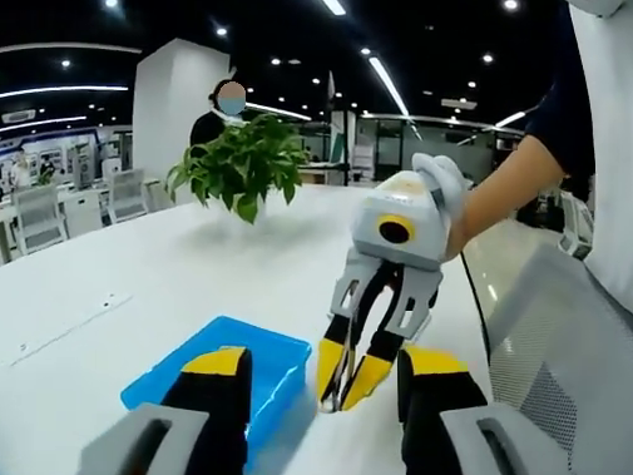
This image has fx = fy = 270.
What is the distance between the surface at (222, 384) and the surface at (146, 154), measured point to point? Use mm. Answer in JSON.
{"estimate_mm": 3734}
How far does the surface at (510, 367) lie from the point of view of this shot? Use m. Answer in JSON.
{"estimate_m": 0.25}
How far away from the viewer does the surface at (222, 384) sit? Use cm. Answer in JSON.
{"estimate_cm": 8}
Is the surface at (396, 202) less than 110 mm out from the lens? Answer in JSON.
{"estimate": false}
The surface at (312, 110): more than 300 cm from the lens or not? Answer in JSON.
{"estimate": true}
